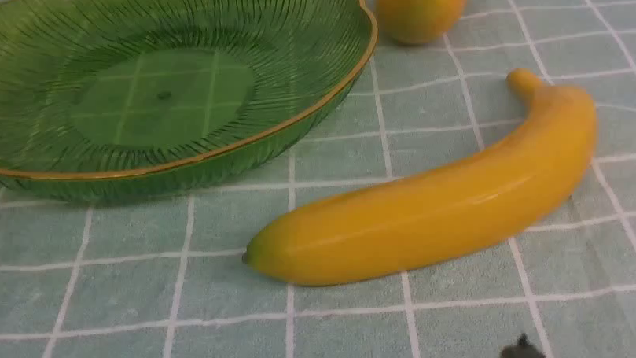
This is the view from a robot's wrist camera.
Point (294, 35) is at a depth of 45.1 cm.
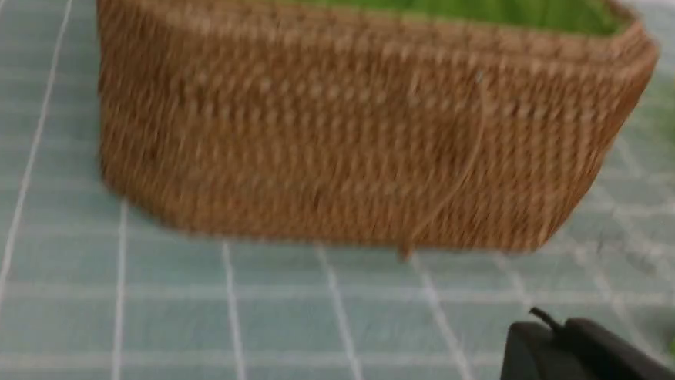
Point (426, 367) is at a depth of 32.8 cm.
